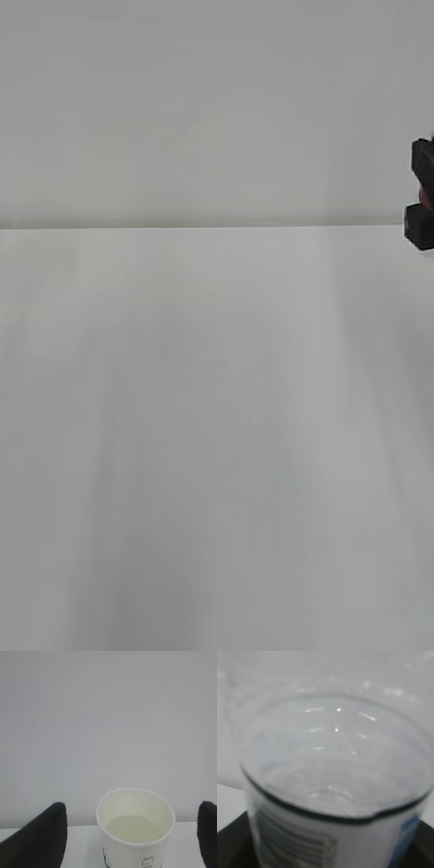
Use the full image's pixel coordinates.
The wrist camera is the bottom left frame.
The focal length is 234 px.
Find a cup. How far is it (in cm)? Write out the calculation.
Position in the image: (137, 855)
Edge pixels: (100, 834), (171, 834)
Size in pixels = 171 - 100 = 71 px
True size ≈ 6.8 cm
Depth = focal length × true size / size in pixels = 234 × 6.8 / 71 = 22.4 cm
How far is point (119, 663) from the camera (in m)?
0.292
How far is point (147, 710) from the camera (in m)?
0.325
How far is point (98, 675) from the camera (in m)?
0.297
